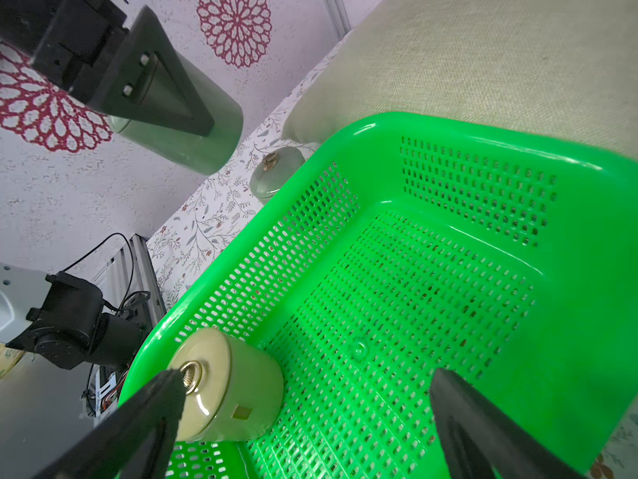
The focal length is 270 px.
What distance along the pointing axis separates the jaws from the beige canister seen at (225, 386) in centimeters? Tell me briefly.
Looks like 7.3 centimetres.
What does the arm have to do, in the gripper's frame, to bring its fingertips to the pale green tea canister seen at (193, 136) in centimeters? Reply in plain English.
9.5 centimetres left, 5.7 centimetres up and 16.7 centimetres forward to reach the pale green tea canister seen at (193, 136).
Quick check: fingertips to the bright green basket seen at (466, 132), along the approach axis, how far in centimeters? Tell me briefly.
17.1 centimetres.
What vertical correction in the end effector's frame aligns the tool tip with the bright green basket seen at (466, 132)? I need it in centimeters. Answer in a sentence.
The TCP, moving up or down in the gripper's own frame to center on the bright green basket seen at (466, 132), needs to go 5.9 centimetres up.
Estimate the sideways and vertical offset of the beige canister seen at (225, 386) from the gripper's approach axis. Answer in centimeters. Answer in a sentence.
The sideways and vertical offset from the gripper's axis to the beige canister seen at (225, 386) is 6.4 centimetres left and 10.3 centimetres down.
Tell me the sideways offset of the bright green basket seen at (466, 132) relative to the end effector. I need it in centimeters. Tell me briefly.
13.0 centimetres right or so.
